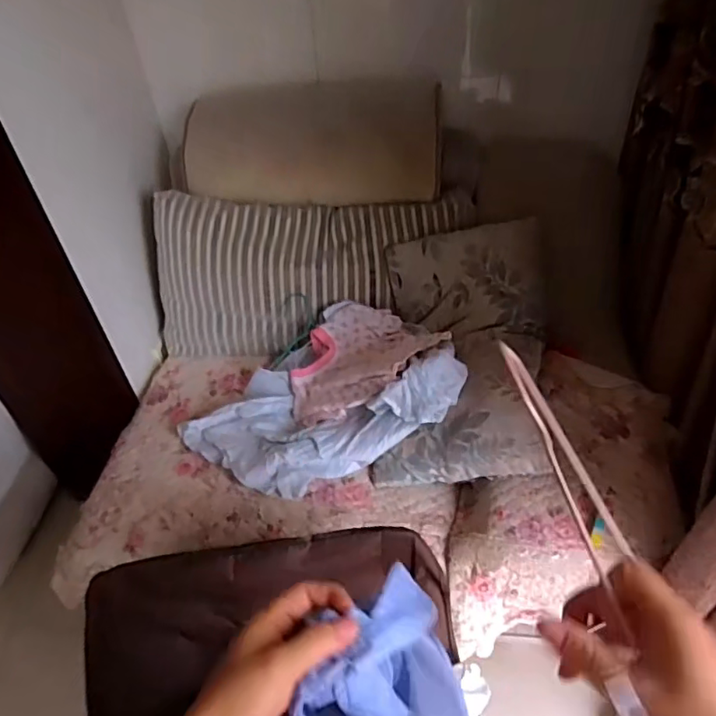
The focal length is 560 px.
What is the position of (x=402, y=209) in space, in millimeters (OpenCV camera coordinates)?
(103, -340, 1295)

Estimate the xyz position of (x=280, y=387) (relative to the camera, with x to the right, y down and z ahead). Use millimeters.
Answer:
(-173, 67, 1260)

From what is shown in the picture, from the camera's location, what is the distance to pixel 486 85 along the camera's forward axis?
2.325 metres

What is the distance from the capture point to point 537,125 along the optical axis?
182.0 cm

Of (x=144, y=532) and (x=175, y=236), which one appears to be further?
(x=175, y=236)

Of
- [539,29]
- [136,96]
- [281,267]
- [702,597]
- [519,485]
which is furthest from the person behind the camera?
[539,29]

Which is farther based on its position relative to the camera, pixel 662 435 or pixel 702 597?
pixel 662 435

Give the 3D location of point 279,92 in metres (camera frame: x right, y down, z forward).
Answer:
(-0.196, -0.665, 1.411)

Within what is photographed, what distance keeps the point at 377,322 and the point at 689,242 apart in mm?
610

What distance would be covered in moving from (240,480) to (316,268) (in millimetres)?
508

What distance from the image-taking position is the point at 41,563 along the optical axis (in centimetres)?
141.9

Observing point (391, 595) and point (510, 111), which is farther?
point (510, 111)

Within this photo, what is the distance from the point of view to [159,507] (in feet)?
3.620

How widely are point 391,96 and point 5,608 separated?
1541 millimetres

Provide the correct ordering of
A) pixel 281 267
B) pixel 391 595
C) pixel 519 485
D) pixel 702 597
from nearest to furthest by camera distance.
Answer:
1. pixel 391 595
2. pixel 702 597
3. pixel 519 485
4. pixel 281 267

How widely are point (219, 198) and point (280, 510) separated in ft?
2.380

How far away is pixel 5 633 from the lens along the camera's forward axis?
1351 mm

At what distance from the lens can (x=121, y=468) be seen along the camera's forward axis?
1.160 meters

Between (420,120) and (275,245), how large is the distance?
0.442 metres

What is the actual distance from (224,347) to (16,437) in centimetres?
54.4

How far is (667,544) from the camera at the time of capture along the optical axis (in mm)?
872

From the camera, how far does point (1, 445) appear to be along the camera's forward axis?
1.336 m

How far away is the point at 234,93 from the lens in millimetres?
1398
